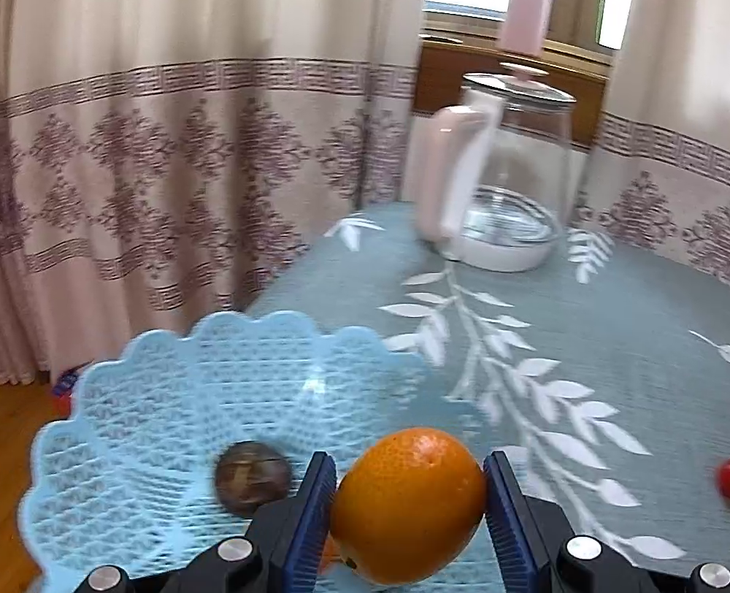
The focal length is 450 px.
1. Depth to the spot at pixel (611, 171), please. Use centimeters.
Its depth is about 52.2 centimeters.
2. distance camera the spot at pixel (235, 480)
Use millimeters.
The depth is 191 millimeters.
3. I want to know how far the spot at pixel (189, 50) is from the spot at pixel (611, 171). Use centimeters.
About 66.0 centimeters apart.
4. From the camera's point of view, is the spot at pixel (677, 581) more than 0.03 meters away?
Yes.
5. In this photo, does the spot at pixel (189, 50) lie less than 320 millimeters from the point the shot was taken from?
No.
